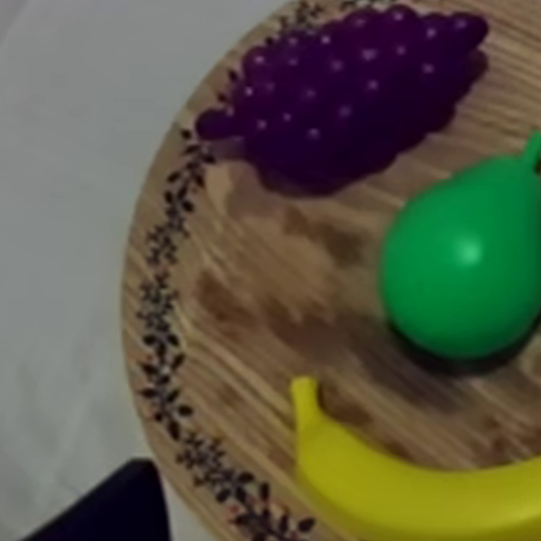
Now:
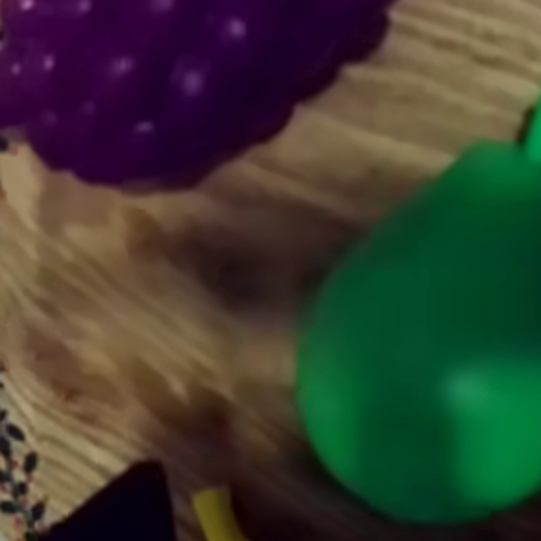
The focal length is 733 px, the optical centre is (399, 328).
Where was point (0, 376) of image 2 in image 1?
[173, 300]
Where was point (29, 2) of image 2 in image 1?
[260, 59]
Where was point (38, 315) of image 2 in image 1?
[212, 266]
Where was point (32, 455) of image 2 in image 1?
[181, 355]
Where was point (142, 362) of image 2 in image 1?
[275, 300]
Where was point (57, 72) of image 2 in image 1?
[273, 94]
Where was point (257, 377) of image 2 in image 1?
[351, 310]
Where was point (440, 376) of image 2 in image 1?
[457, 229]
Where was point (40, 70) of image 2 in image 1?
[263, 92]
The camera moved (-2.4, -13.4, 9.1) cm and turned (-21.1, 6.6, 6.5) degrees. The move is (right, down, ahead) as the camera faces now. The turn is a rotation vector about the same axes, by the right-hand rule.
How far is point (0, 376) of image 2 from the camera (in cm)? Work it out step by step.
In image 1: (173, 300)
Lens distortion: too large to triangulate
Depth by eye ≈ 21.3 cm
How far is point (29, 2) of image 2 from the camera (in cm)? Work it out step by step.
In image 1: (260, 59)
Lens distortion: too large to triangulate
Depth by eye ≈ 14.0 cm
